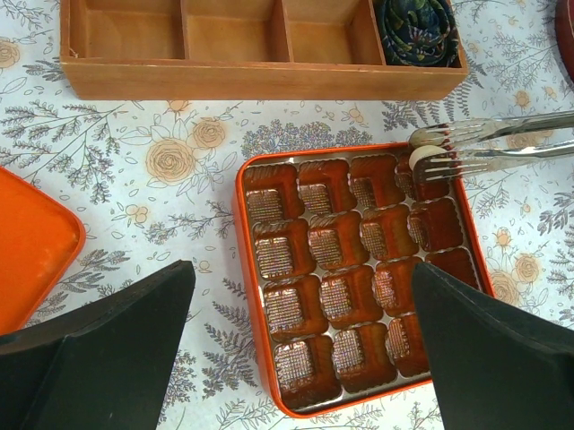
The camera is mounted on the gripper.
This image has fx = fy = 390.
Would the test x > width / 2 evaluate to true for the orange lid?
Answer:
no
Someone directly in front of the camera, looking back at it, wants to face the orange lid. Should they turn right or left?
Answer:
right
